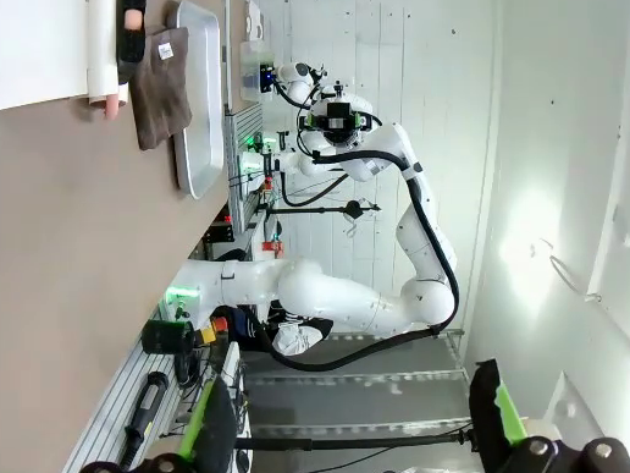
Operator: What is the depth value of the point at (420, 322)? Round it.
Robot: 104 cm
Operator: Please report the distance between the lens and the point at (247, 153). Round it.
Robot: 220 cm
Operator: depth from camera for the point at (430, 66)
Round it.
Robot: 331 cm
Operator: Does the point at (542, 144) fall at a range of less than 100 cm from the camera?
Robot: No
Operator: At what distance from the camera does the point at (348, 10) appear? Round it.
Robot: 321 cm
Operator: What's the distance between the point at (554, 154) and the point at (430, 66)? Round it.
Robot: 133 cm
